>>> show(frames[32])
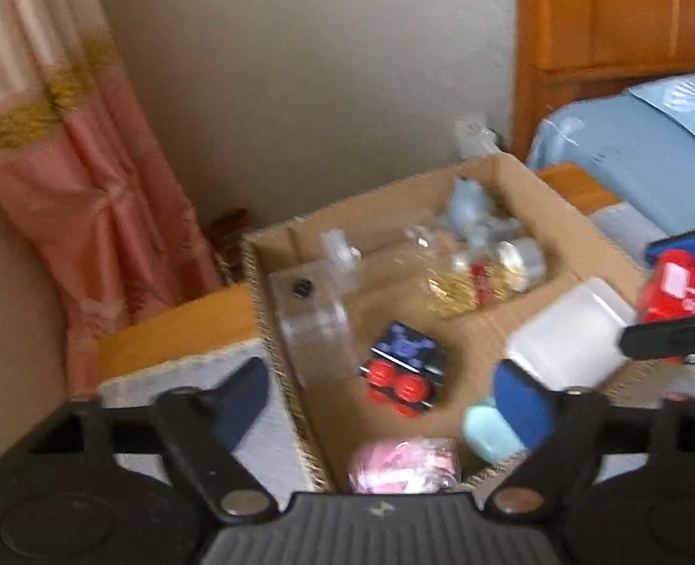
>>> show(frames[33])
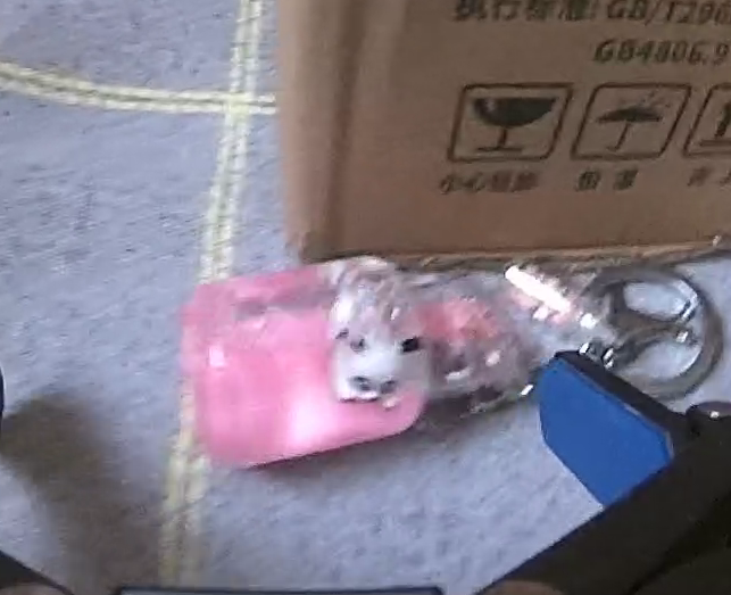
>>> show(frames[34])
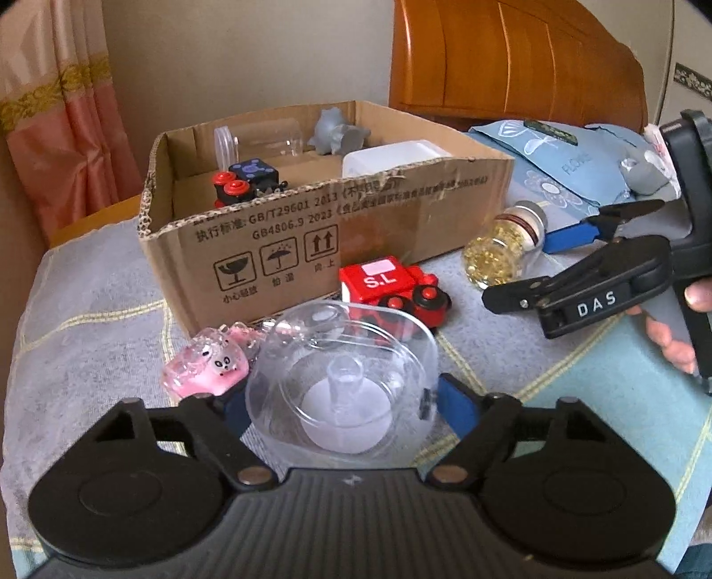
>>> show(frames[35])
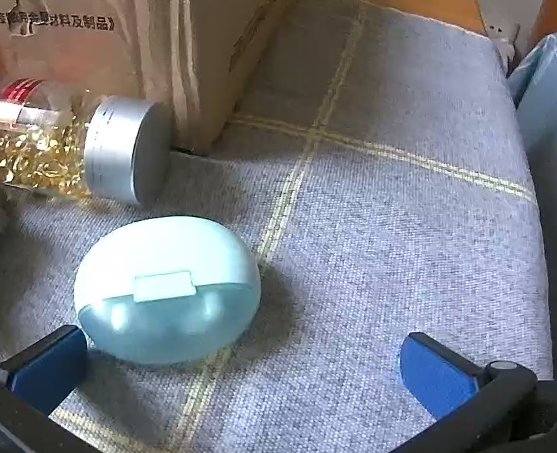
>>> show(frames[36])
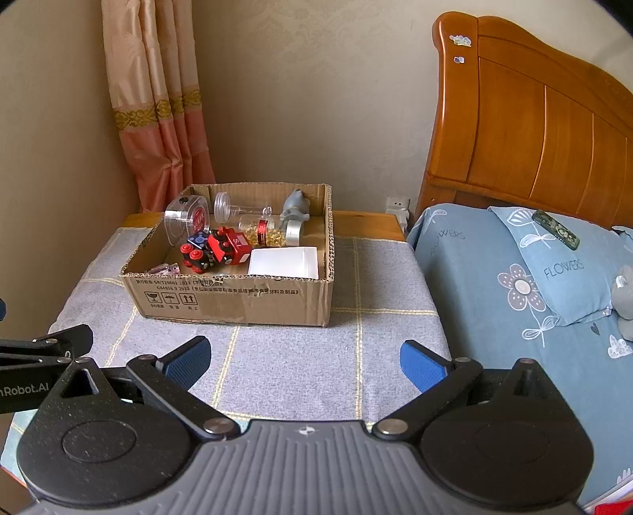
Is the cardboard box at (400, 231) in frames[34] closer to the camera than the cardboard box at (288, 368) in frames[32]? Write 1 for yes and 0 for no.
1
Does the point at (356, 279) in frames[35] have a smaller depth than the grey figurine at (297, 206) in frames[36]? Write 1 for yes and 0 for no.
1
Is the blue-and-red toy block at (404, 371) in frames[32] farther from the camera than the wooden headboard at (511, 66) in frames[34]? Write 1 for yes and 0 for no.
0
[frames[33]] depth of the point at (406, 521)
5.9in.
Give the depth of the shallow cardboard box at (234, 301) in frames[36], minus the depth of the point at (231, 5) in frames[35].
5.7in.
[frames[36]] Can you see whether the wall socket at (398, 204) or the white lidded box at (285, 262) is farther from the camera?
The wall socket.
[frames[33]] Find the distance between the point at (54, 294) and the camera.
6.6in.
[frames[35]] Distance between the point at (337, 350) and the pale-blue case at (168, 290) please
2.3in.
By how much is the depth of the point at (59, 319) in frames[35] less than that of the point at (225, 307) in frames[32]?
10.3in.
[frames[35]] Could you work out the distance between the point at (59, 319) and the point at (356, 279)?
4.1in.
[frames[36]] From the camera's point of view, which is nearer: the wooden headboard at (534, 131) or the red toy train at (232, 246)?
The red toy train.
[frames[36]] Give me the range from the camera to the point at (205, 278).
11.9in.
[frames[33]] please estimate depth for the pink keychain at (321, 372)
5.5in.
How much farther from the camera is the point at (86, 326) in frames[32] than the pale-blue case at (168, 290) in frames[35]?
18.9in.
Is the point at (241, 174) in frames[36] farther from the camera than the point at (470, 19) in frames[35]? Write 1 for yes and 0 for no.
1
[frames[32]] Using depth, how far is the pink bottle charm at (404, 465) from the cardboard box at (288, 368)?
3.9in.
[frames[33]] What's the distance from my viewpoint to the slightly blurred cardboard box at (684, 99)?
5.7in.
